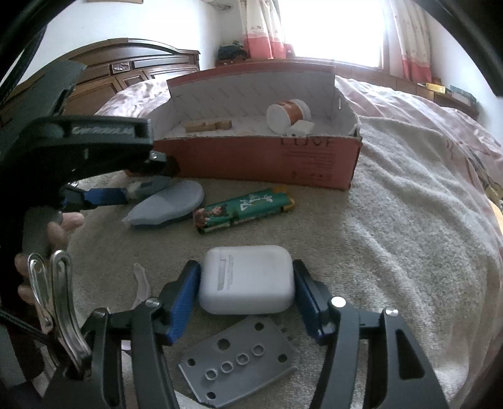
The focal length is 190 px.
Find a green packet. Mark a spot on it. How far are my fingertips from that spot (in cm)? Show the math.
Where the fingertips would meet: at (244, 268), depth ≈ 12.9 cm
Green packet: at (247, 208), depth ≈ 14.5 cm
Ahead = object depth - fingertip depth = 14.5 - 12.9 = 1.6 cm
Right of the fingertips ≈ 0.2 cm
Down from the fingertips ≈ -4.2 cm
Straight-line distance = sqrt(ahead^2 + right^2 + down^2) = sqrt(1.6^2 + 0.2^2 + (-4.2)^2) = 4.5 cm
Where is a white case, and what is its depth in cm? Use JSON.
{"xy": [245, 280], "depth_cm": 9.9}
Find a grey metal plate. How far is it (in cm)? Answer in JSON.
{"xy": [228, 366], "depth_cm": 8.0}
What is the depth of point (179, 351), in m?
0.091
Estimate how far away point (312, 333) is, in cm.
6.8
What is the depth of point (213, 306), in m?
0.095
